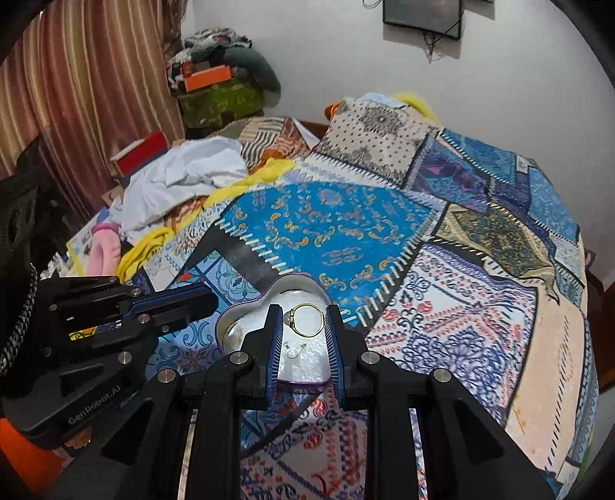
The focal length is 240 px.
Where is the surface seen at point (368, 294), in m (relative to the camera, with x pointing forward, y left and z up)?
(0.225, -0.067, -0.039)

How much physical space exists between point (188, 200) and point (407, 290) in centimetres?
57.8

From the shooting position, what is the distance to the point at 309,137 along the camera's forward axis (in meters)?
0.853

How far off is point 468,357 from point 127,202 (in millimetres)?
846

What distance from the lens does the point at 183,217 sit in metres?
0.559

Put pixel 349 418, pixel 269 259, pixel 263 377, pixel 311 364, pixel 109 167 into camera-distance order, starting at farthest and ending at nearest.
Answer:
pixel 109 167 > pixel 269 259 > pixel 311 364 > pixel 349 418 > pixel 263 377

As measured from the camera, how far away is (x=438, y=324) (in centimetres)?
19.4

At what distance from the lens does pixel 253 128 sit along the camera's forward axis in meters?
0.922

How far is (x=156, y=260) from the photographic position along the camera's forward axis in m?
0.310

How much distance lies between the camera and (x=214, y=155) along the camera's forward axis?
76.6 centimetres

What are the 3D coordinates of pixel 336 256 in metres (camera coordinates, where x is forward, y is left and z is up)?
(0.256, -0.040, -0.002)

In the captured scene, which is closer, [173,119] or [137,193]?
[137,193]

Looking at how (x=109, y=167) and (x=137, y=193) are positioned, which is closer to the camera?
(x=137, y=193)

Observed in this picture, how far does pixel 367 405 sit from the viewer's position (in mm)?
65

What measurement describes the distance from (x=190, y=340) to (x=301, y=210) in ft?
0.628

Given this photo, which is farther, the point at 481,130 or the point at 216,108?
the point at 216,108

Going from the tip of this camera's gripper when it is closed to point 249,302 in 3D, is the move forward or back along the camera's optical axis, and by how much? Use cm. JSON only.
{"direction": "forward", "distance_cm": 6.1}

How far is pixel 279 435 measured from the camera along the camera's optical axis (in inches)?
5.57

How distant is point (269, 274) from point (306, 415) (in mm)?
140

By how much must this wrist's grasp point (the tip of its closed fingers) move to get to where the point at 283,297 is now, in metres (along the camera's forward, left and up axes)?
(0.079, 0.016, -0.002)

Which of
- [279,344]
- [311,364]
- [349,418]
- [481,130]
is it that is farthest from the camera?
[481,130]

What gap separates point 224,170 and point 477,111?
4.189ft

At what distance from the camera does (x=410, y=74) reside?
89.2 centimetres

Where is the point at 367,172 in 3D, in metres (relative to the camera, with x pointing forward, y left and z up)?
(0.457, -0.139, 0.170)

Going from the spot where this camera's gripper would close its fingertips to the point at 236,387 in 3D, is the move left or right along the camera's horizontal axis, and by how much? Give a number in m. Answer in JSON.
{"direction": "left", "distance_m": 0.022}

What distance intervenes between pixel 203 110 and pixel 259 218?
1.413 m

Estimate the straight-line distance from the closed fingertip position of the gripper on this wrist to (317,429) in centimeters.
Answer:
8.5
